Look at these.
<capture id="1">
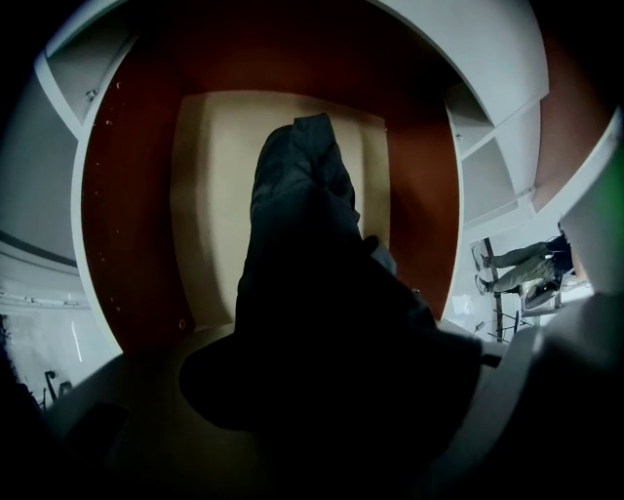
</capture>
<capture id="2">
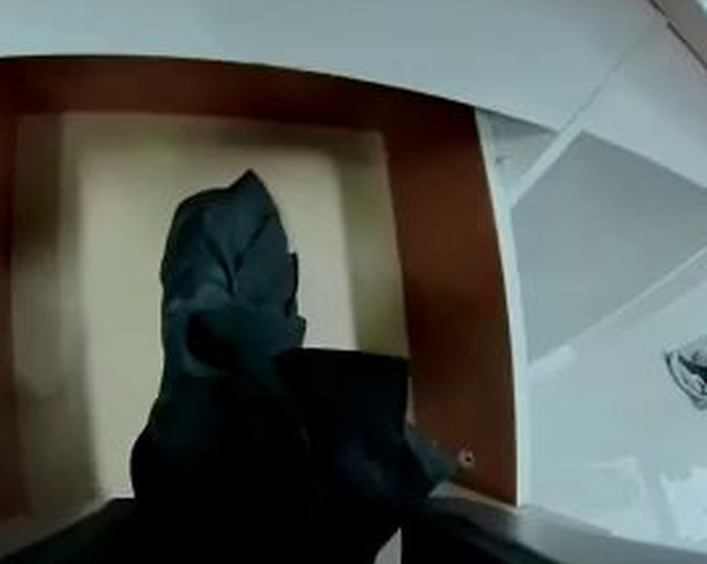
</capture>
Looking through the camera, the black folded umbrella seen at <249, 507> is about 3.8 inches away.
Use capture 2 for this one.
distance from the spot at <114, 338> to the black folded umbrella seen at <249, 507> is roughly 6.5 inches
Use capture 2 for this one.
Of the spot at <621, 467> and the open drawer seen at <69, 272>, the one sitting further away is the spot at <621, 467>.
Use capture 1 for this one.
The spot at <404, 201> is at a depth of 6.8 inches.
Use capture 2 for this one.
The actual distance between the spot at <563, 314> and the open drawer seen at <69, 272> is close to 25.3 inches.
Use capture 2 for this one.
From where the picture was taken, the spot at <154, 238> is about 9.0 inches away.
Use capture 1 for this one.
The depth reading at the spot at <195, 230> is 5.0 inches.
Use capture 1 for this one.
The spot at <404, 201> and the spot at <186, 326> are 12.0 inches apart.
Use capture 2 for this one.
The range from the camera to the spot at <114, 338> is 8.3 inches.
